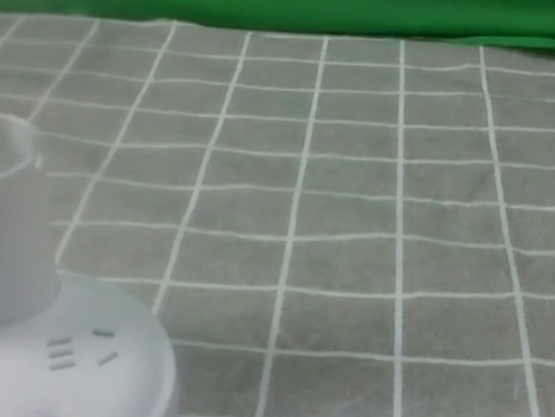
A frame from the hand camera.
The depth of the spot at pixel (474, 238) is 44cm.
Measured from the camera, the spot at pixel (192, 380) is 36cm away.
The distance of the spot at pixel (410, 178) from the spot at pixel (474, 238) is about 6cm.
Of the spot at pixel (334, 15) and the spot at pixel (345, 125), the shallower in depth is the spot at pixel (345, 125).
